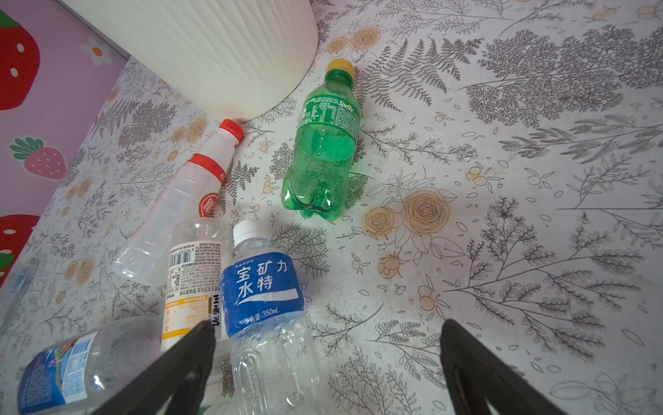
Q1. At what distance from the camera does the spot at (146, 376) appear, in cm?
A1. 7 centimeters.

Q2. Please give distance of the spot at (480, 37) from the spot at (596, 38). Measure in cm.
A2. 9 centimeters.

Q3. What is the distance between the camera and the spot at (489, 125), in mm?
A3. 214 millimeters.

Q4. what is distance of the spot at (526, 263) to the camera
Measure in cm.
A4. 17 centimeters.

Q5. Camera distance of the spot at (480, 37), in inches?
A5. 10 inches.

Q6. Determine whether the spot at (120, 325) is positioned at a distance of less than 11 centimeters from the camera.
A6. No.

